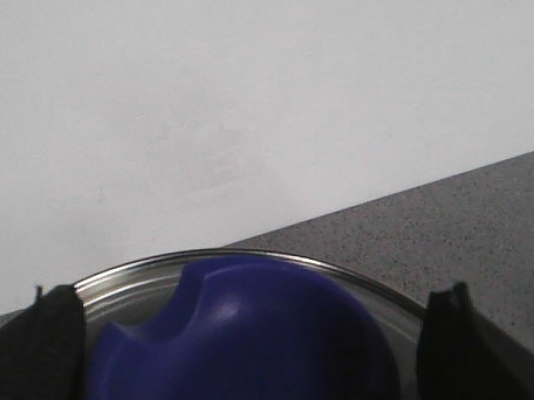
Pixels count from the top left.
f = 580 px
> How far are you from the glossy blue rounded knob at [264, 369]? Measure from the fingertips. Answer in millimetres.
Around 10 millimetres.
